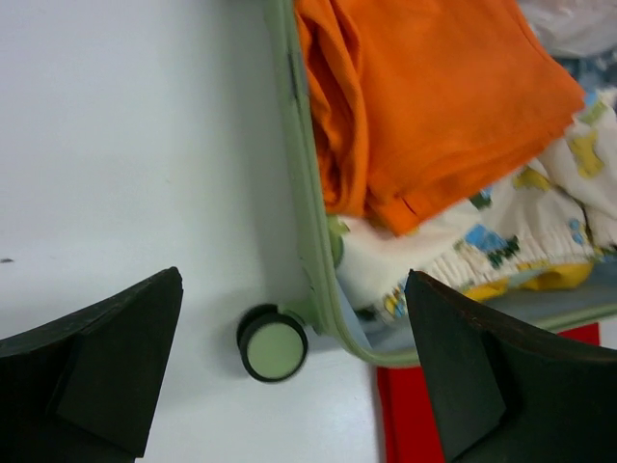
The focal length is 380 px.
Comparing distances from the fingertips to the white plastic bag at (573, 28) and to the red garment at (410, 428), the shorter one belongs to the red garment.
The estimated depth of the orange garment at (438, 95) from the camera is 32.3cm.
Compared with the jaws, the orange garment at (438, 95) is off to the right.
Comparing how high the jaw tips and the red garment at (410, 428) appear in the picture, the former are higher.
